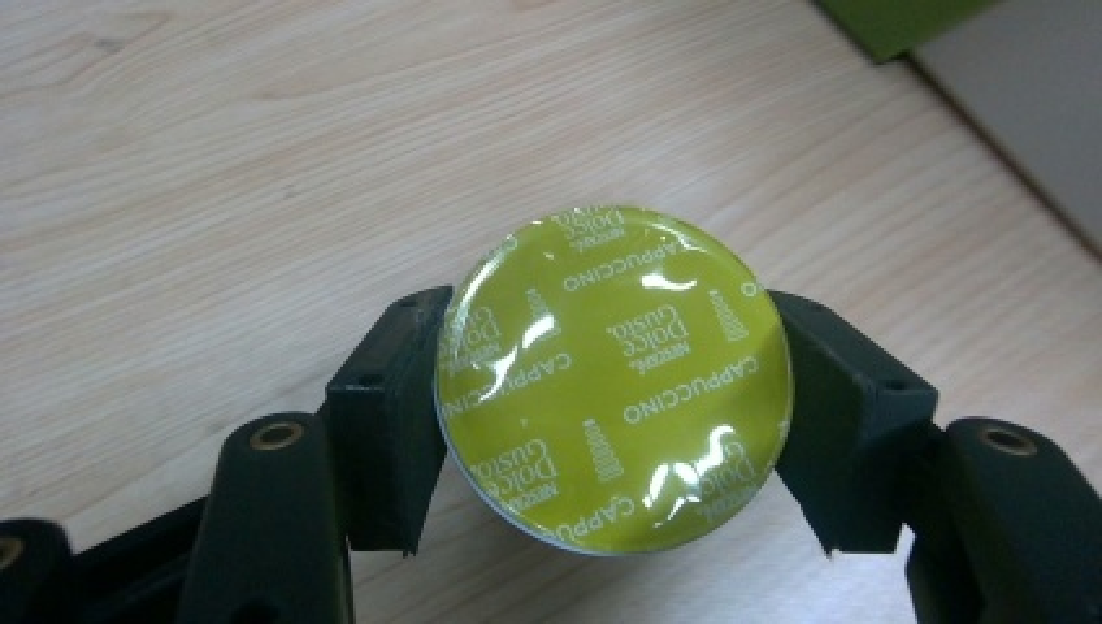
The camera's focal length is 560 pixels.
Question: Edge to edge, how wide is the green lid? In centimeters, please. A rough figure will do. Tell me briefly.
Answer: In reality, the green lid is 5 cm wide.

